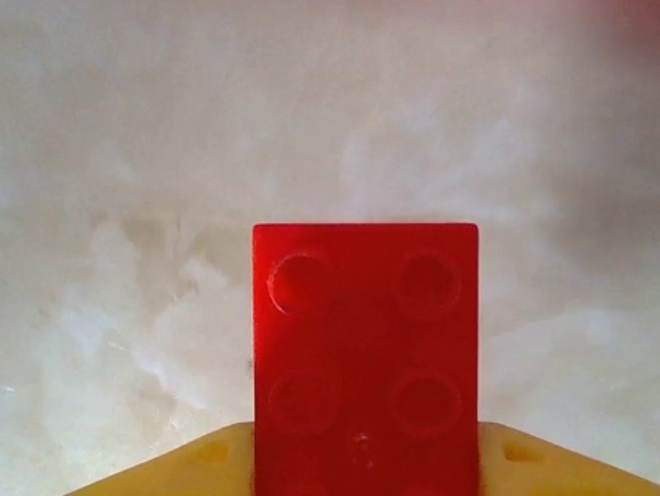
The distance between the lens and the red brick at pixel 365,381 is 7.8 cm.
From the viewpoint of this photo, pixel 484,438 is 8.3 cm away.
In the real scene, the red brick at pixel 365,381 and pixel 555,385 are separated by 6.4 cm, point to point.
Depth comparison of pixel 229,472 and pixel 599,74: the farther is pixel 599,74.
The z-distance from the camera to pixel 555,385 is 12.4 cm.
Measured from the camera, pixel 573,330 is 12.4 cm away.
